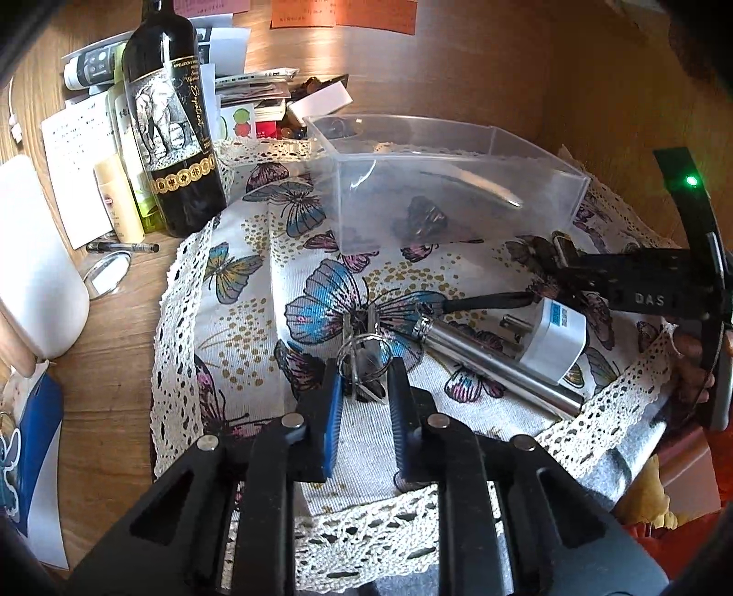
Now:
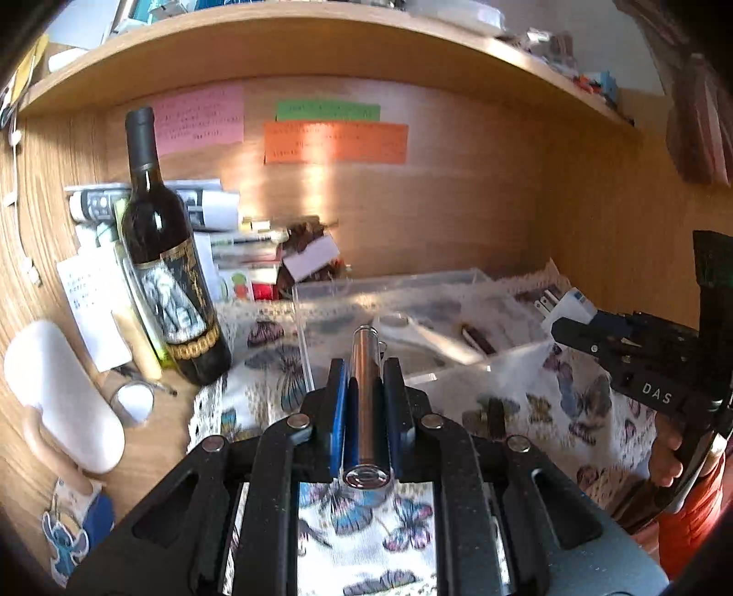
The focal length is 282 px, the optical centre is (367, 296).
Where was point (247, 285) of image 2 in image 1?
[249, 123]
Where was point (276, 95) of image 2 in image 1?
out of view
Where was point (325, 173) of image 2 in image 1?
[333, 38]
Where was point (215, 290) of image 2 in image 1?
[214, 127]
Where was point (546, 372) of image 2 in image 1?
[579, 229]
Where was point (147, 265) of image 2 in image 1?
[145, 77]
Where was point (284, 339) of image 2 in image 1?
[290, 179]
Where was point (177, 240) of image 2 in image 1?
[182, 53]
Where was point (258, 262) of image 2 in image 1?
[264, 98]
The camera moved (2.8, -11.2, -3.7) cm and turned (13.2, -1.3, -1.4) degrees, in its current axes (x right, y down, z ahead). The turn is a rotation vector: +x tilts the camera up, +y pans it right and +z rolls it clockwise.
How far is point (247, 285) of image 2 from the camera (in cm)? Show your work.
Match in image 1: (249, 123)
Lens distortion: too large to triangulate
Depth ~ 31.0 cm
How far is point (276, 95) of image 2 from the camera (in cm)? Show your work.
Match in image 1: out of view, so can't triangulate
Depth ~ 29.0 cm
